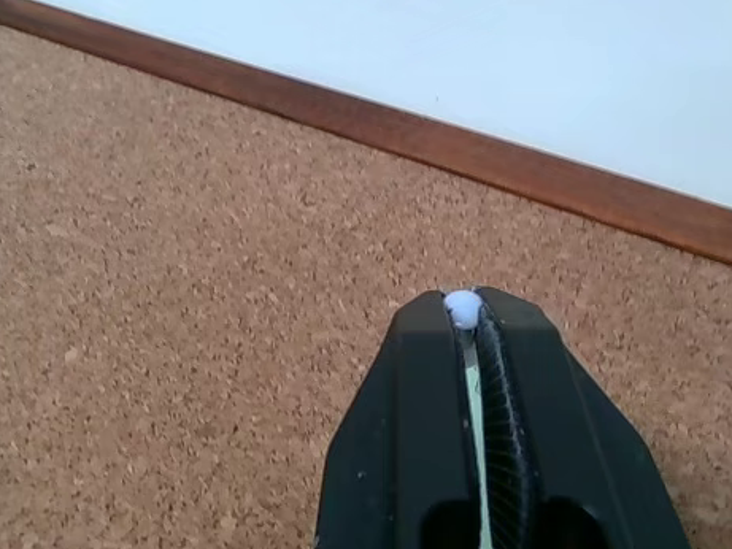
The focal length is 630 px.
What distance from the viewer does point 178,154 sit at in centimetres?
19.5

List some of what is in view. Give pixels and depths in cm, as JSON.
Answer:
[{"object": "white pushpin", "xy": [461, 305], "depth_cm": 9.2}]

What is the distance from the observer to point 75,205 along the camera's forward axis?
0.612ft

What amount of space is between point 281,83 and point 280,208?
0.188 ft

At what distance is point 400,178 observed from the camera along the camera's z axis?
0.177 metres

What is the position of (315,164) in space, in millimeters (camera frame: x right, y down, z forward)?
(-15, -33, 185)

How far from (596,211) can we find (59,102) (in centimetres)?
18.5

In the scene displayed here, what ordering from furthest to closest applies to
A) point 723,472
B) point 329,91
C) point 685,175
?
1. point 329,91
2. point 685,175
3. point 723,472

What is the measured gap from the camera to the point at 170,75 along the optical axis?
221mm

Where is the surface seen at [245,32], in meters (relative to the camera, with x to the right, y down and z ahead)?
(-0.050, -0.100, 0.254)

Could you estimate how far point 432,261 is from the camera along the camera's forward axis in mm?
157

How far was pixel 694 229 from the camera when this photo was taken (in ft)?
0.495

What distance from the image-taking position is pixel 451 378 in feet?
0.236

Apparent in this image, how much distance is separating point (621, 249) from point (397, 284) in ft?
0.186

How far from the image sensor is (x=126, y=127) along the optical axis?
207 mm

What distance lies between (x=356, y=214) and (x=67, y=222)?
3.32 inches

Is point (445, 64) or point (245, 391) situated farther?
point (445, 64)

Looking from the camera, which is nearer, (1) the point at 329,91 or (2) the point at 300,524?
(2) the point at 300,524
